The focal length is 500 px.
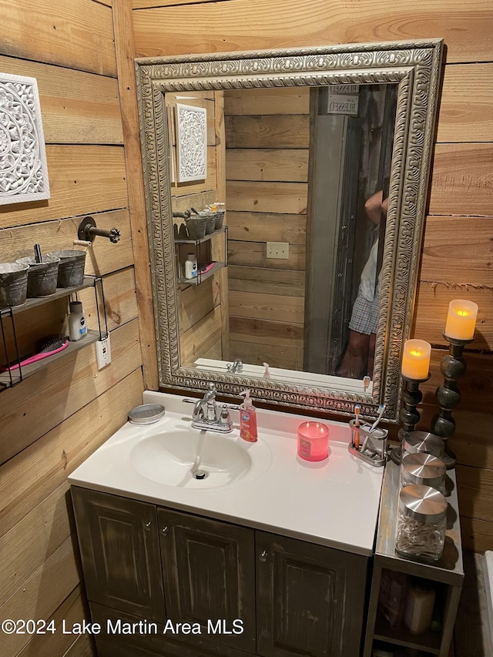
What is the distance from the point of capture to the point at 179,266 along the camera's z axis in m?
1.63

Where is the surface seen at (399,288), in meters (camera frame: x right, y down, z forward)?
(0.43, -0.11, 1.41)

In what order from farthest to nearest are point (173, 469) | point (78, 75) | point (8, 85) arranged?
1. point (173, 469)
2. point (78, 75)
3. point (8, 85)

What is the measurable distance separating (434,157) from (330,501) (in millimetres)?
938

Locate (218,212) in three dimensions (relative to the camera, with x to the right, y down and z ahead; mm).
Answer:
(-87, -356, 1546)

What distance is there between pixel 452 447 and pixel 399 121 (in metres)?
0.94

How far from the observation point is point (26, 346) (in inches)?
48.3

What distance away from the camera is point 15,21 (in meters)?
1.11

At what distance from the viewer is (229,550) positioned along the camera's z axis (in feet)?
4.37

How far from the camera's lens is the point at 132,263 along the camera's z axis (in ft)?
5.36

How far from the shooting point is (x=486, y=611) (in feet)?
4.66

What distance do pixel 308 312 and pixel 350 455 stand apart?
1.49ft

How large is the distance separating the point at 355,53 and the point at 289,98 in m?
0.20

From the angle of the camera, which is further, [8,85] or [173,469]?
[173,469]

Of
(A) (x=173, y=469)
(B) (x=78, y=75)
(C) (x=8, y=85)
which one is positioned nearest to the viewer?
(C) (x=8, y=85)

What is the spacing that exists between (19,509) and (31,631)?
0.36 m

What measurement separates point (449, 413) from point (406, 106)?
0.82m

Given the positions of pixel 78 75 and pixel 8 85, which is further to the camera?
pixel 78 75

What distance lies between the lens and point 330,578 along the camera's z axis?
125cm

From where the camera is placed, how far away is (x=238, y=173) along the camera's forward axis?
1.49 m

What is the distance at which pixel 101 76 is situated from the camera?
4.55 ft

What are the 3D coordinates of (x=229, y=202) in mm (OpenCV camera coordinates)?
(-50, -384, 1524)

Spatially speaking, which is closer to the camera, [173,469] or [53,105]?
[53,105]
